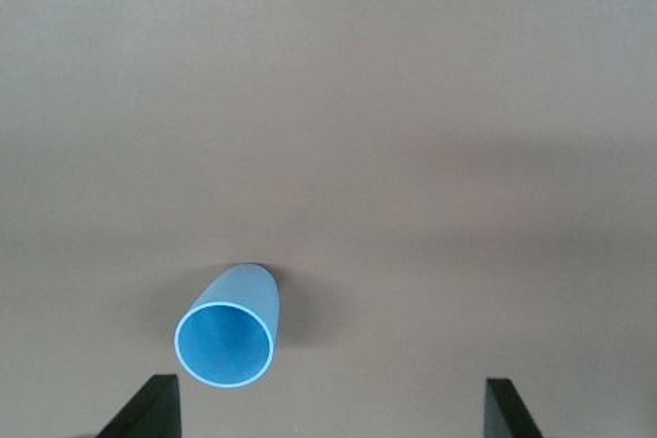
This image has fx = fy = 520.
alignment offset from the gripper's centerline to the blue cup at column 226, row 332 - 0.12 m left and 0.10 m down
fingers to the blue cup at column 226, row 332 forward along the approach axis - 0.31 m
